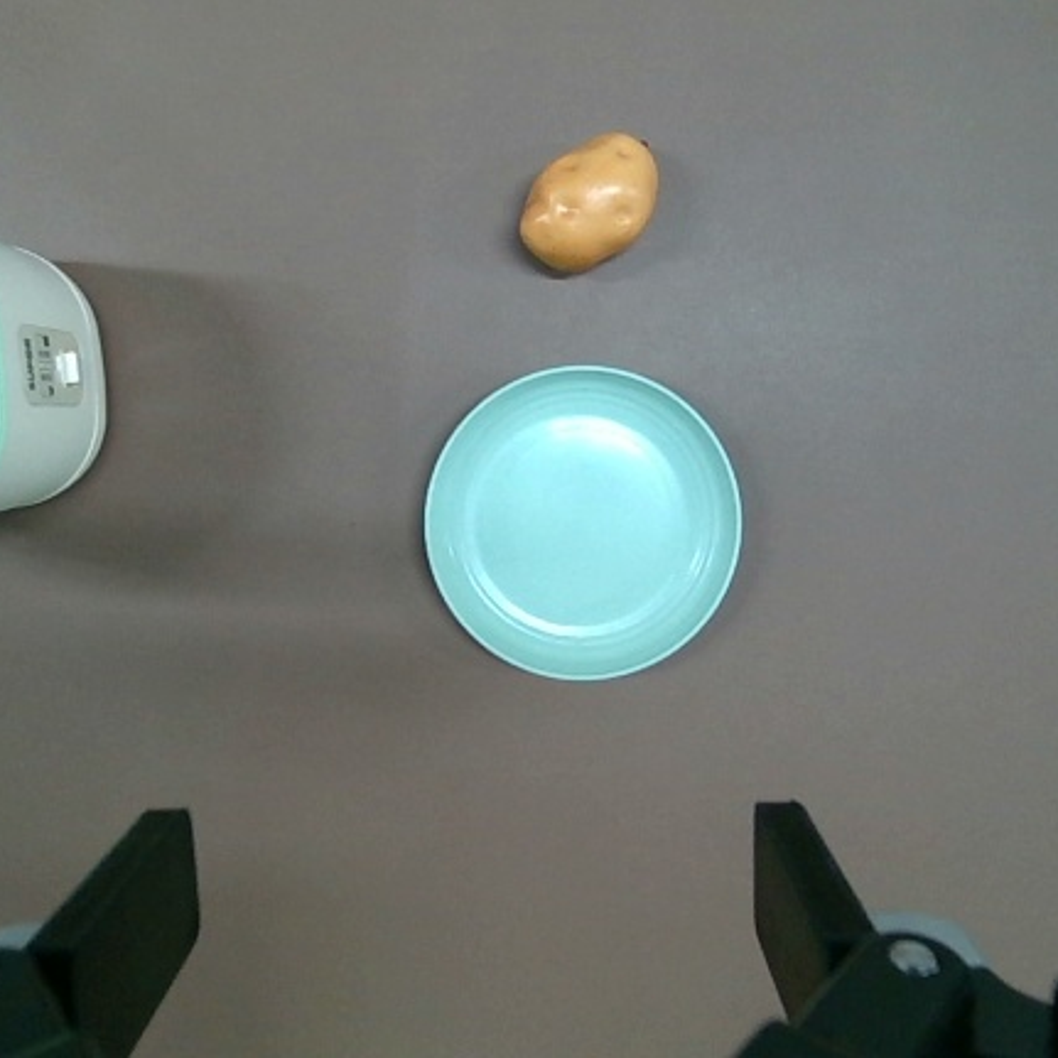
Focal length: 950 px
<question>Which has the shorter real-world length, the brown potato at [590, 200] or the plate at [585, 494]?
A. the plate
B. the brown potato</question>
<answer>B</answer>
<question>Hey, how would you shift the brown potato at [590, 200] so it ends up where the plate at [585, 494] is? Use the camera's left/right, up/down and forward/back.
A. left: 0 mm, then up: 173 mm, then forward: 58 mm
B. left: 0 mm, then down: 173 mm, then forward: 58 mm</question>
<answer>B</answer>
